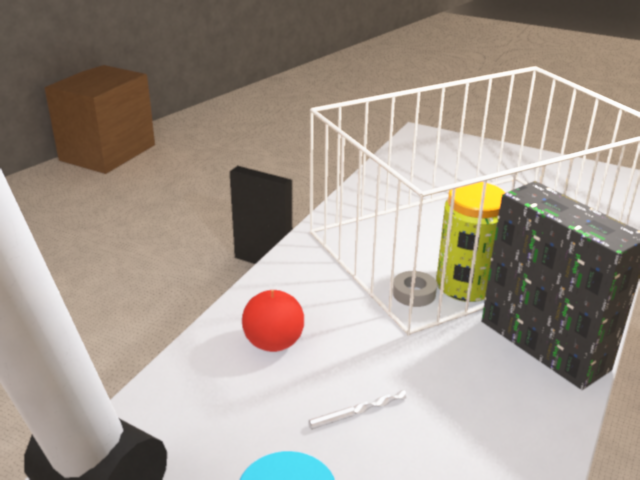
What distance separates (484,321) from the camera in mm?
985

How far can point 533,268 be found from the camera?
883mm

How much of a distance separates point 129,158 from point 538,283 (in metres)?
2.545

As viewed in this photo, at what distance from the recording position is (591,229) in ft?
2.685

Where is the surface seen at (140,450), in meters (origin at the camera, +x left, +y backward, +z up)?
(0.153, -0.630, -0.179)

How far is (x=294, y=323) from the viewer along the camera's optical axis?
35.52 inches

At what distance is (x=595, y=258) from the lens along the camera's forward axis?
804 millimetres

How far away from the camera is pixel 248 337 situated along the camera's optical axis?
911mm

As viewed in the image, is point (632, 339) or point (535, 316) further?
point (632, 339)

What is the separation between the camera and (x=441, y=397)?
87.0 cm

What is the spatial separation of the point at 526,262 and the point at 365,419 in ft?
0.883

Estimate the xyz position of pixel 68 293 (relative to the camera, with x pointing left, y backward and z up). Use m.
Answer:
(0.801, -2.354, -0.170)

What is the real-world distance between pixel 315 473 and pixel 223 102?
3.303 m

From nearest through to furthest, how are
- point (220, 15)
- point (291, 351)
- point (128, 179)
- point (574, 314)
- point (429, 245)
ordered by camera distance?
point (574, 314) → point (291, 351) → point (429, 245) → point (128, 179) → point (220, 15)

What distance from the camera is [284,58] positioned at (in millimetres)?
4093

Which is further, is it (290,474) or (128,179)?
(128,179)

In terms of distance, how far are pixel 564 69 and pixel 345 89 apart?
130.9 centimetres
